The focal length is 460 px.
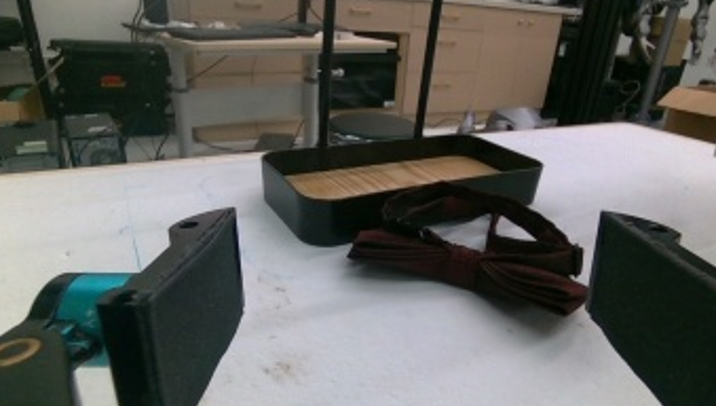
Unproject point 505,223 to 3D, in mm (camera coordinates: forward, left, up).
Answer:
(322, -105, -14)

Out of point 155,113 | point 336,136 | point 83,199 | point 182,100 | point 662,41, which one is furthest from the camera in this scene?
point 662,41

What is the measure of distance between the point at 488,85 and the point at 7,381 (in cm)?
345.2

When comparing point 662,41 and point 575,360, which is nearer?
point 575,360

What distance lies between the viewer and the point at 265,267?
250 millimetres

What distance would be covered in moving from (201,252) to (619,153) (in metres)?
0.541

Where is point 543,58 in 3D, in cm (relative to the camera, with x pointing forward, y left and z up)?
(336.0, -137.3, 106.7)

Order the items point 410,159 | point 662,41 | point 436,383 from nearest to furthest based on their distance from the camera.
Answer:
point 436,383
point 410,159
point 662,41

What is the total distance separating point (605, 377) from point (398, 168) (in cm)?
23.3

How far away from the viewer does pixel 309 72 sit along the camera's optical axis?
6.787 ft

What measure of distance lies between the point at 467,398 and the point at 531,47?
3.538 m

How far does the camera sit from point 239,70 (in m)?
2.488

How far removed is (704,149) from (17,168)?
1.497 m

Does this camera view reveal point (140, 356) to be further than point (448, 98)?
No

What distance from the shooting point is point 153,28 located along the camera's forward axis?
1.485 meters

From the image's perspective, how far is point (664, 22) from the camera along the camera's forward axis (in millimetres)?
3092

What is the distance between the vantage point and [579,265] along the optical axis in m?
0.235

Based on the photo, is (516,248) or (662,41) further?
(662,41)

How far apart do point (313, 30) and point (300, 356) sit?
70.45 inches

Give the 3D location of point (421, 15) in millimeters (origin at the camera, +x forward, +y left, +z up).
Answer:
(2774, -384, 1126)

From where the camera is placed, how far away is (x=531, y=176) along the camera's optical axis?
338mm

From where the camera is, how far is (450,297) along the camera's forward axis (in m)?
0.234

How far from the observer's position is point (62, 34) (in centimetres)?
260.8
